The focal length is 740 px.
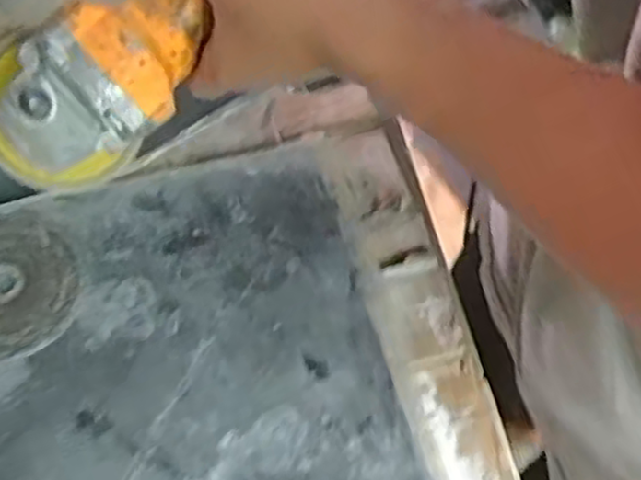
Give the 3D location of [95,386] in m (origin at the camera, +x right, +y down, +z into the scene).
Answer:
(-0.141, 0.092, 0.460)

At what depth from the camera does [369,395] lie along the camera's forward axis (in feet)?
1.547

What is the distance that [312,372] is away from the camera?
47.7 cm

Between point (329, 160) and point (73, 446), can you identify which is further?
point (329, 160)

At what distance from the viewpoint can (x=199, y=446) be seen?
0.451m

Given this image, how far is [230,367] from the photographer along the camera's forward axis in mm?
474

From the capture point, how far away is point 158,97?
36.4 cm

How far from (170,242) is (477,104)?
11.03 inches

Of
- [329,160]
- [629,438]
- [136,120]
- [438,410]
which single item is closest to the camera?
[136,120]

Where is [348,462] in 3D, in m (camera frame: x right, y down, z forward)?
(0.017, 0.136, 0.451)

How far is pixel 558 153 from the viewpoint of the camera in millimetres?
283

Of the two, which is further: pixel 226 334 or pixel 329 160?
pixel 329 160

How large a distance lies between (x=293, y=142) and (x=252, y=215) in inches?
2.64

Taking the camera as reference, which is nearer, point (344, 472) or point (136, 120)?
point (136, 120)

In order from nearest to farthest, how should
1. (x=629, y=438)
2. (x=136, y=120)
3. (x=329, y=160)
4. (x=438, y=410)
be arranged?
(x=136, y=120) < (x=629, y=438) < (x=438, y=410) < (x=329, y=160)

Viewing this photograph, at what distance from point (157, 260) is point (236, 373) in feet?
0.319

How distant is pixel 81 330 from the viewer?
47.5cm

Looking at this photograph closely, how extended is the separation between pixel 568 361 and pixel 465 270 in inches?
10.17

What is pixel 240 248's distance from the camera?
0.510m

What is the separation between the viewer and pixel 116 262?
499 mm

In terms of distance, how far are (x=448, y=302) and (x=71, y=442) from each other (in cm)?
25.8

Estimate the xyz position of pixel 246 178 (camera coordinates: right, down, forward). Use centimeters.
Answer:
(-5.4, -4.4, 53.2)

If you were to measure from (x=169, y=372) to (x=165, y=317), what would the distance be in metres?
0.038
